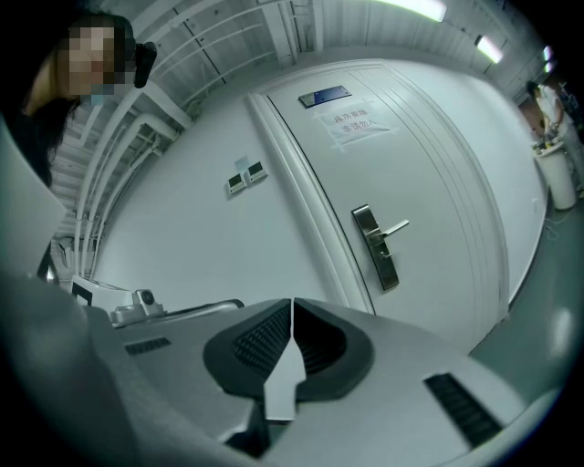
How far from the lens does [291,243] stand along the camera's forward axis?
20.76 inches

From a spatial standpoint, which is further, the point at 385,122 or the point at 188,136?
the point at 188,136

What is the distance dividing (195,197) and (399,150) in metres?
1.03

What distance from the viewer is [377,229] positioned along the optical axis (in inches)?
18.06

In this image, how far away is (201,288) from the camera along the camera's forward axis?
59.4 cm

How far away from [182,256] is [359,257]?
2.825 feet

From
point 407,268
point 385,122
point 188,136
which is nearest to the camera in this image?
point 407,268

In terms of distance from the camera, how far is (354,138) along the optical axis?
1.683 ft

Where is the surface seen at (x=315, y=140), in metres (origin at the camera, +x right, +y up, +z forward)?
(0.102, 0.412, 0.546)

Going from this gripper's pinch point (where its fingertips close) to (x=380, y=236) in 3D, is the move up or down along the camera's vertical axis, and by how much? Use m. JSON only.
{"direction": "up", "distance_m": 0.035}

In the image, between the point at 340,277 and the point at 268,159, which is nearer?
the point at 340,277

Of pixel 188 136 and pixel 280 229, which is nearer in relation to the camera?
pixel 280 229

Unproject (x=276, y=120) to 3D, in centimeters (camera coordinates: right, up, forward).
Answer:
(-8.3, 56.3, 58.5)

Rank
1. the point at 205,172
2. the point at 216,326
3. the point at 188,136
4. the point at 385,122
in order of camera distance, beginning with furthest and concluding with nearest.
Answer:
the point at 188,136 > the point at 205,172 > the point at 385,122 > the point at 216,326

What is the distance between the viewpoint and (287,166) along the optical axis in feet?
1.75

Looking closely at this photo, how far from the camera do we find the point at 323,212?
506mm

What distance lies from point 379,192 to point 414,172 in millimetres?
216

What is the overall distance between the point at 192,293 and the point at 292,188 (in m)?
0.73

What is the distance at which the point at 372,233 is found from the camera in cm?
46.2

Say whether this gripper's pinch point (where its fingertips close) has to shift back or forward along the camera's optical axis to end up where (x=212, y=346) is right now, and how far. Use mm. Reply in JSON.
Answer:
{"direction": "back", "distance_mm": 68}

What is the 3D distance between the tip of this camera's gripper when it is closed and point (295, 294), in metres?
0.44

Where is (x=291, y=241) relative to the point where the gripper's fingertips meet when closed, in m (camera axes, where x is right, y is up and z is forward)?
(0.004, 0.017, 0.421)

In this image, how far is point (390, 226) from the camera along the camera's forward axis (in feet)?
1.51

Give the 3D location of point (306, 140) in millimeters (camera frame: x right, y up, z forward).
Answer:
(62, 416, 555)

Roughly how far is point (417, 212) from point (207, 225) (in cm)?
93.7

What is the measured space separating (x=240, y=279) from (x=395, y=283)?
0.63 meters

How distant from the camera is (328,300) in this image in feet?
1.57
